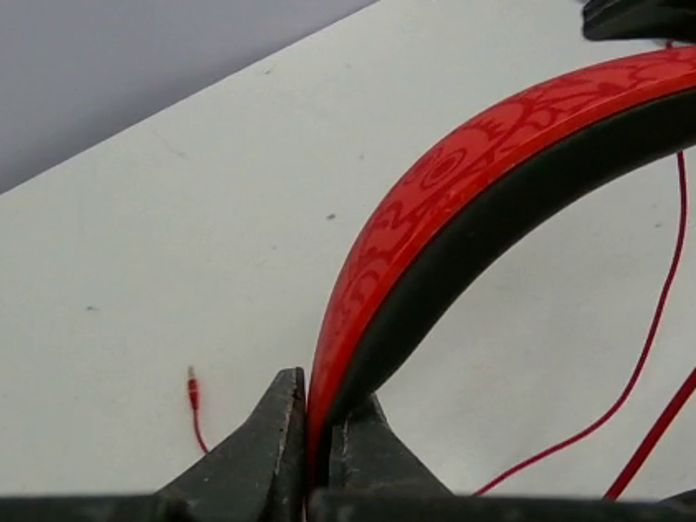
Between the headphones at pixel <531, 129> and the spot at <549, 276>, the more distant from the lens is the spot at <549, 276>.
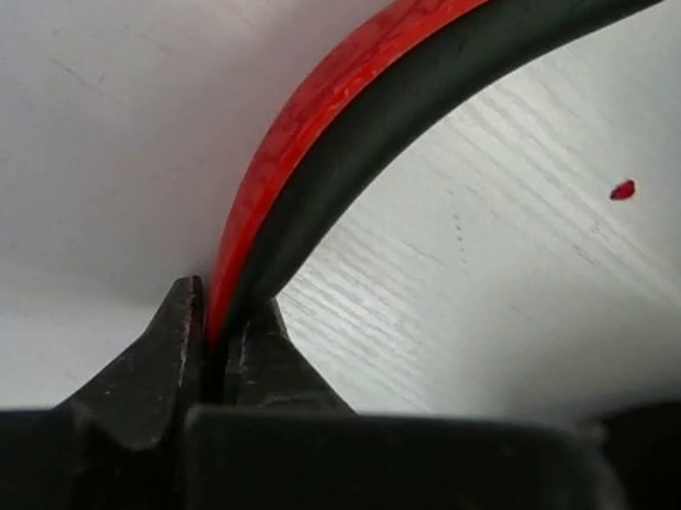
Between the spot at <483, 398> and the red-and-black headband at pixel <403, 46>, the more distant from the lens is the spot at <483, 398>.
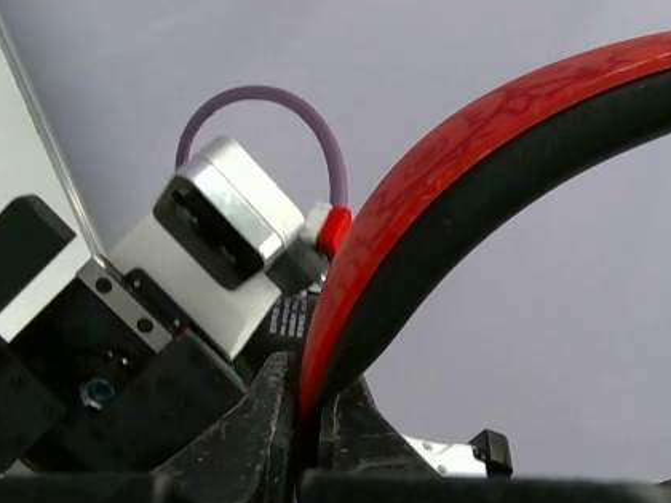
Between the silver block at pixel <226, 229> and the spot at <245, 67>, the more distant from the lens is the spot at <245, 67>.
